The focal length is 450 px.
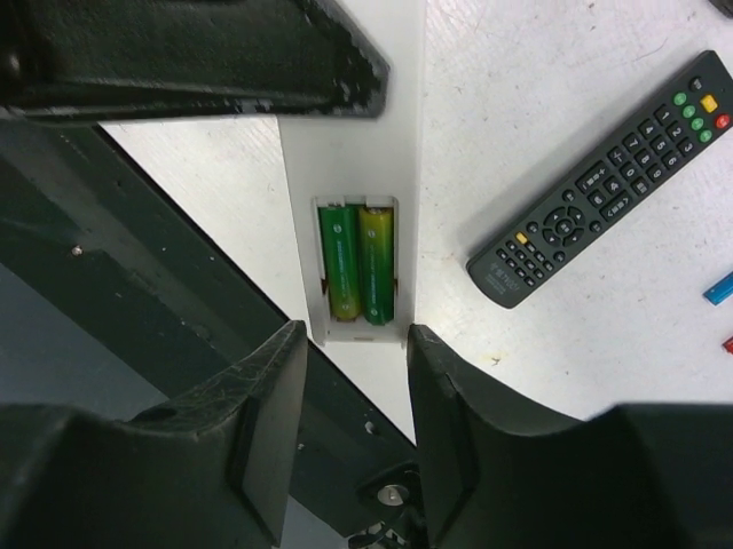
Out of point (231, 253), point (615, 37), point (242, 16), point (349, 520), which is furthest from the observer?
point (349, 520)

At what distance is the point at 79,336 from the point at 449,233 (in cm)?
30.2

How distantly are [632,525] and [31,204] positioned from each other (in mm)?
374

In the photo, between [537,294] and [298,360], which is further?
[537,294]

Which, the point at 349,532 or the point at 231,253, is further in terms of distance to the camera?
the point at 349,532

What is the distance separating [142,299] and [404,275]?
271 millimetres

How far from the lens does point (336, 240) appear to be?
13.0cm

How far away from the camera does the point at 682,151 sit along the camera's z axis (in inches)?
10.40

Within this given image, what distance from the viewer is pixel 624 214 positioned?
0.282 meters

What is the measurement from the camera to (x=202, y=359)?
0.366 metres

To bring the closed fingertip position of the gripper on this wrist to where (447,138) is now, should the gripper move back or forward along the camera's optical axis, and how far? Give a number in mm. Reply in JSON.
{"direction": "forward", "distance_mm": 132}

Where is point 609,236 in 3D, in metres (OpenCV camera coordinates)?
(0.170, -0.026, 0.310)

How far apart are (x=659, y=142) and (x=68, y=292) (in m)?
0.414

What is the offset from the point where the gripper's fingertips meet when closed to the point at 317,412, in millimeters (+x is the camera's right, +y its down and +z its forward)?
(-37, 102, 242)

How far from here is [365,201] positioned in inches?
4.76

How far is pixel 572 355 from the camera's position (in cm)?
35.8

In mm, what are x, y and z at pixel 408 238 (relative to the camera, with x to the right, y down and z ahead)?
(12, -10, 128)

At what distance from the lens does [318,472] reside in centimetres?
42.7

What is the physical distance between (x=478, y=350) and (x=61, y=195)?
1.055 ft

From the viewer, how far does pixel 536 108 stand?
0.892 ft

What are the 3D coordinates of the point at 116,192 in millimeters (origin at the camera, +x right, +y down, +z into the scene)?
(-167, -54, 302)

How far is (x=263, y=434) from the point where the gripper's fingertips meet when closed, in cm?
6.7

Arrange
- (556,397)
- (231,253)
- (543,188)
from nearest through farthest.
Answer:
(543,188) → (231,253) → (556,397)

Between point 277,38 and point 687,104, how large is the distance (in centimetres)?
26.7

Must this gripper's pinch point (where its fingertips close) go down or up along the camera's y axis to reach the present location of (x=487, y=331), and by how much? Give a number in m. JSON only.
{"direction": "down", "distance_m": 0.026}

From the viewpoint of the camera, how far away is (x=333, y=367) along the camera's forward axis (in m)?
0.370

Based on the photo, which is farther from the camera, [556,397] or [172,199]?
[556,397]
